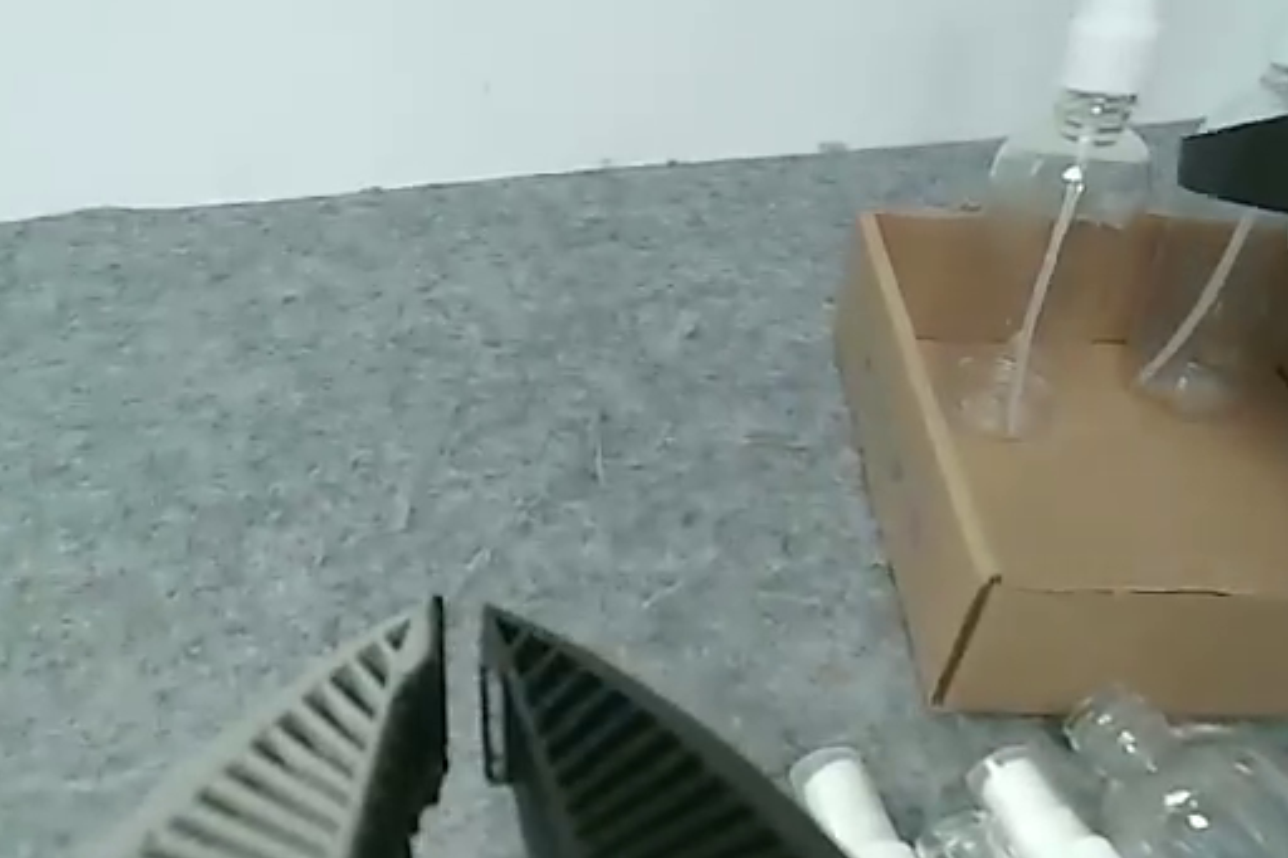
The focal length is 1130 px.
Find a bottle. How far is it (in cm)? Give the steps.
Position in the image: (1072, 172)
Edge pixels: (1004, 145), (1143, 211)
Size in pixels = √((1143 - 1004)² + (211 - 145)²) = 154 px
True size ≈ 4.6 cm
Depth = focal length · true size / size in pixels = 1130 · 4.6 / 154 = 33.8 cm
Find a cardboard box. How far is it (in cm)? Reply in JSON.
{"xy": [1153, 549], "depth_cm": 35.2}
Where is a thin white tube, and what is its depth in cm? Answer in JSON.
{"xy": [1241, 232], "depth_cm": 37.8}
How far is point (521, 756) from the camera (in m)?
0.11
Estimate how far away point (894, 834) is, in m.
0.26
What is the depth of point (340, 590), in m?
0.33
